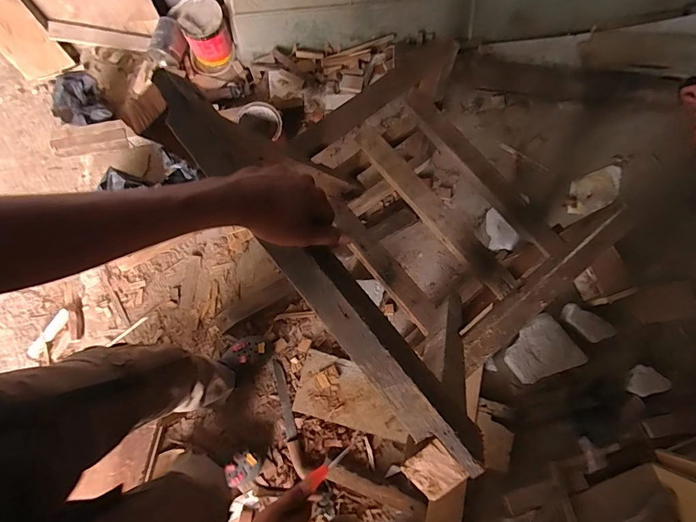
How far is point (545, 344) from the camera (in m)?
1.178
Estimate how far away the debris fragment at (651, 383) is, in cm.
121.6
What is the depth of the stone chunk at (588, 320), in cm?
123.5
